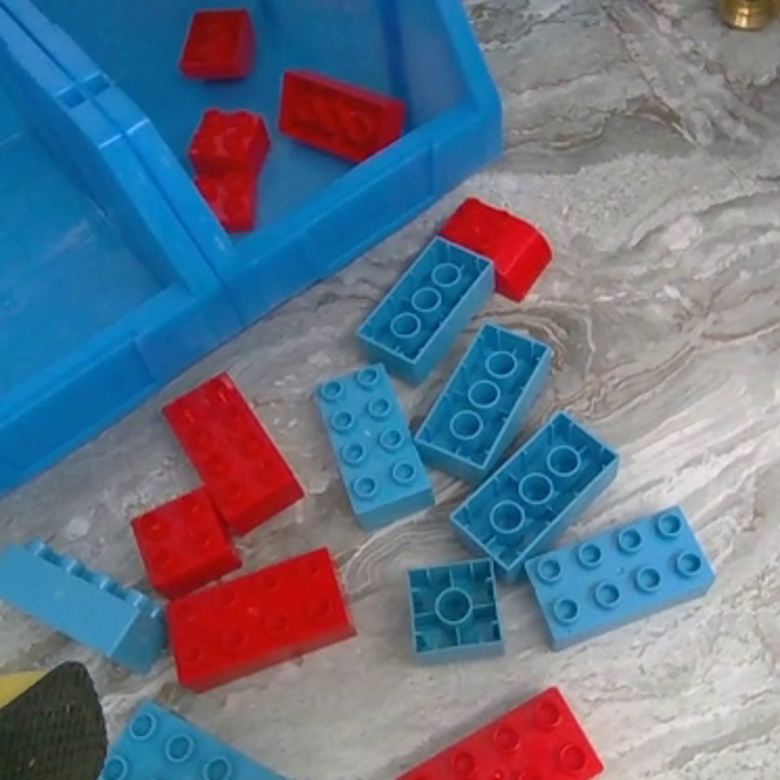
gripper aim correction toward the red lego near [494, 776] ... 0.3 centimetres to the right and 15.4 centimetres down
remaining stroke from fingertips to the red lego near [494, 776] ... 12.3 centimetres
